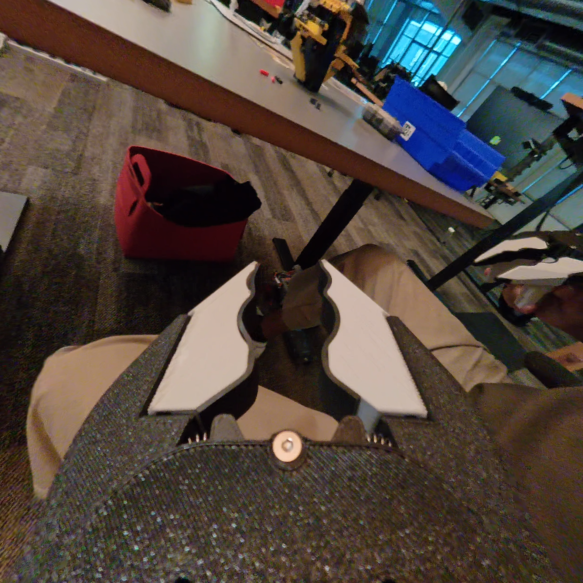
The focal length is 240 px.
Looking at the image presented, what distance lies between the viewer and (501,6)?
15.340 ft

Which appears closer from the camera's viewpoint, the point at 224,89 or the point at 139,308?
the point at 224,89

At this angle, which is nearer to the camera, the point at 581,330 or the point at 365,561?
the point at 365,561

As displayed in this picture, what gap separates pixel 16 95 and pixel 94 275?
1.106 m

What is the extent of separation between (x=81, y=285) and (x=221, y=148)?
144.1cm

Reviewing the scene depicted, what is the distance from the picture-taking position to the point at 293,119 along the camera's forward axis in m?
0.288

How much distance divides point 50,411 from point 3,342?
2.324ft

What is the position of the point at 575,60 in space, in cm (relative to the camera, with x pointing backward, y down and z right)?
(-442.7, -418.0, 514.7)

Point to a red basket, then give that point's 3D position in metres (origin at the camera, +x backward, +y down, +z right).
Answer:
(164,233), at (-0.836, -0.198, -0.435)

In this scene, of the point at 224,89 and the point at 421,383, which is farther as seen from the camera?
the point at 224,89

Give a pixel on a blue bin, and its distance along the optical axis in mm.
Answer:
[441, 138], 538 mm

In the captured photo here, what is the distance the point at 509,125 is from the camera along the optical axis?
4.874 meters

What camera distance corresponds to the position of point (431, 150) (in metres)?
0.560

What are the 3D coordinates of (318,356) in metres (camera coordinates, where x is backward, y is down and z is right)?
(-1.065, 0.285, 0.120)

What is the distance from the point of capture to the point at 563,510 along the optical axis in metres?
0.184

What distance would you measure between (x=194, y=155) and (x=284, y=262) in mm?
945

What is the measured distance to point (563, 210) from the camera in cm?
484.0

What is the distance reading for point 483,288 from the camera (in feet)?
8.275

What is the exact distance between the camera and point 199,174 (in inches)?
41.82
